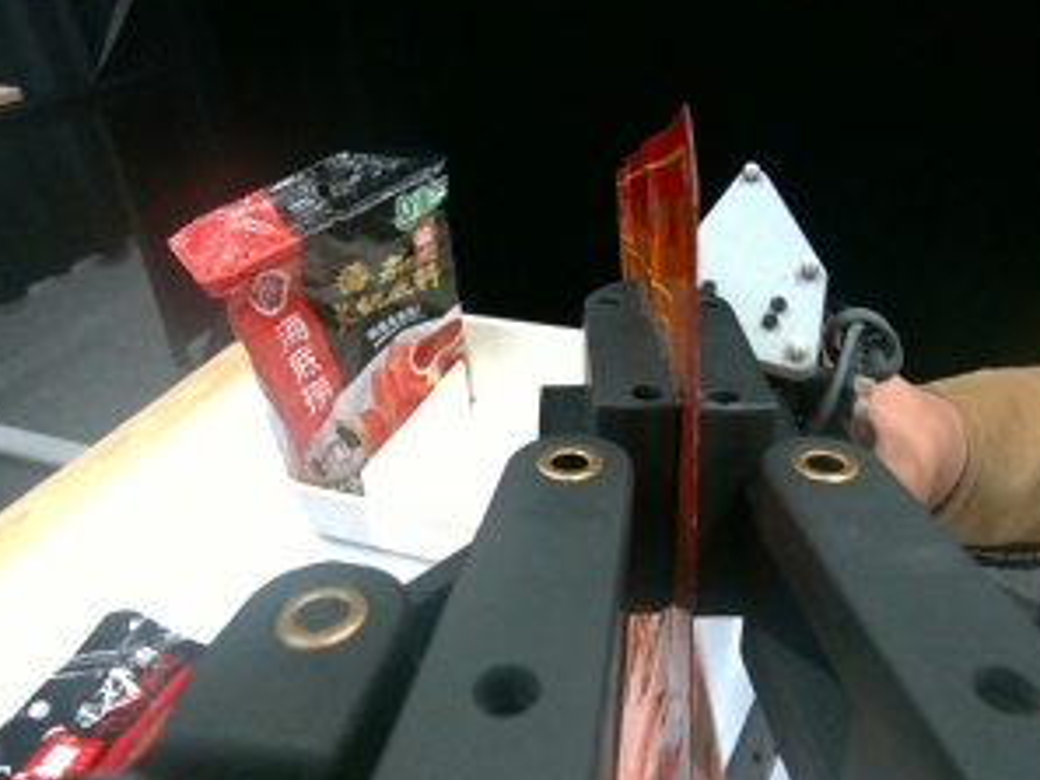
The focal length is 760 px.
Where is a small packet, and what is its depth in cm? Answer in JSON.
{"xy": [320, 257], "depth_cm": 39.4}
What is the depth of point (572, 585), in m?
0.061
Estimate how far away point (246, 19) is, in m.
1.284
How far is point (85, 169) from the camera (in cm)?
224.3
